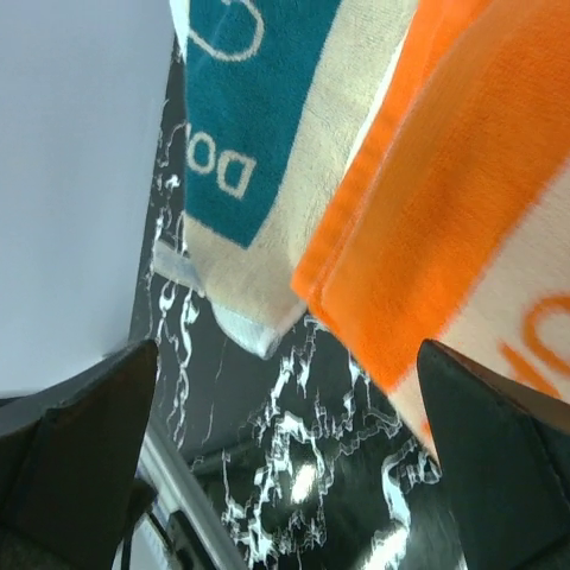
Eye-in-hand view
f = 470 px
From where this photo was taken, how far away is the orange towel at x=505, y=234 in centimeters?
Answer:
about 15.1 cm
Gripper needs to go left or right to reach the orange towel at x=505, y=234?
Answer:
right
Measure how far the cloth at x=285, y=76 is from the gripper's fingertips. Answer in centimeters.
Answer:
about 16.6 cm
